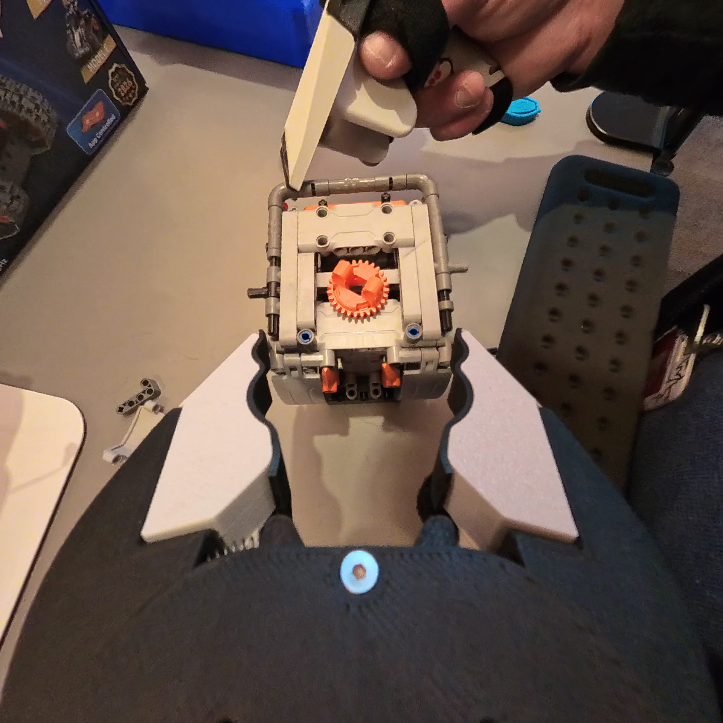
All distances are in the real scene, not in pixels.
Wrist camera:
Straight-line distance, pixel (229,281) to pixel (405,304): 187 millimeters.
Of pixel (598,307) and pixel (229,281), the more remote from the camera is pixel (229,281).
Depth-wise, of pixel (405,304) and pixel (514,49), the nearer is pixel (405,304).
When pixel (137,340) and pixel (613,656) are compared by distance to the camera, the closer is pixel (613,656).
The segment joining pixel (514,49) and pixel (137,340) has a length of 325 millimeters.
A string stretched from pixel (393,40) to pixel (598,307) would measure 210 millimeters.
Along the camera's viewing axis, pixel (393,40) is 138 millimeters out.
